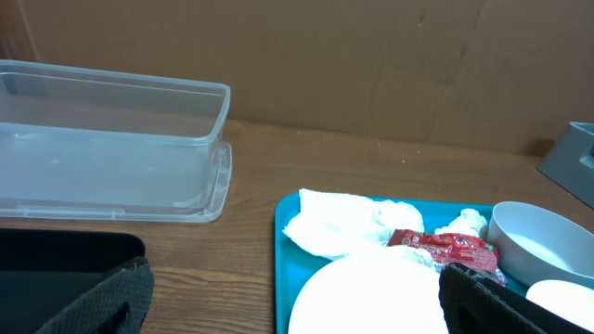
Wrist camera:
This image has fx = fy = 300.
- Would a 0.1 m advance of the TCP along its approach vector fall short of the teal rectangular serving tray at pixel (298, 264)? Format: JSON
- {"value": true}
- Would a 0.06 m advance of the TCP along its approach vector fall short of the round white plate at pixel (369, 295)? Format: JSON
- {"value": true}
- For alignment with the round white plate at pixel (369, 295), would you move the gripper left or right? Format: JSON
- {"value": "right"}
